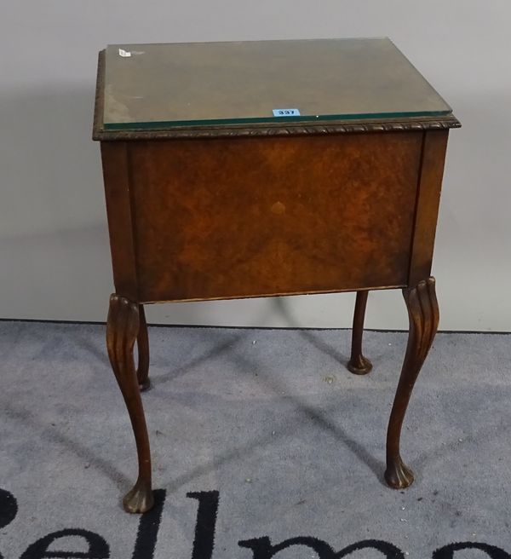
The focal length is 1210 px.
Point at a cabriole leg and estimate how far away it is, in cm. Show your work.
Location: (130, 392)
Edge pixels: (117, 295), (144, 511)
Span in pixels = √((144 − 117)² + (511 − 295)²) = 218 px
Actual span ≈ 30.3 cm
Depth = focal length × actual span ÷ span in pixels = 1210 × 30.3 ÷ 218 = 168.2 cm
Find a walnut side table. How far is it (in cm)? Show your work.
Location: (266, 192)
Edge pixels: (110, 212), (440, 168)
Span in pixels = √((440 − 110)² + (212 − 168)²) = 333 px
Actual span ≈ 43.9 cm
Depth = focal length × actual span ÷ span in pixels = 1210 × 43.9 ÷ 333 = 159.5 cm
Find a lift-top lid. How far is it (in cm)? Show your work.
Location: (261, 87)
Edge pixels: (100, 87), (432, 87)
Span in pixels = 432 − 100 = 332 px
Actual span ≈ 44.1 cm
Depth = focal length × actual span ÷ span in pixels = 1210 × 44.1 ÷ 332 = 160.7 cm
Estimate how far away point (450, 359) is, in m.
2.174
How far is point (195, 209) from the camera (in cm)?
157.3
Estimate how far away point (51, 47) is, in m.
1.978
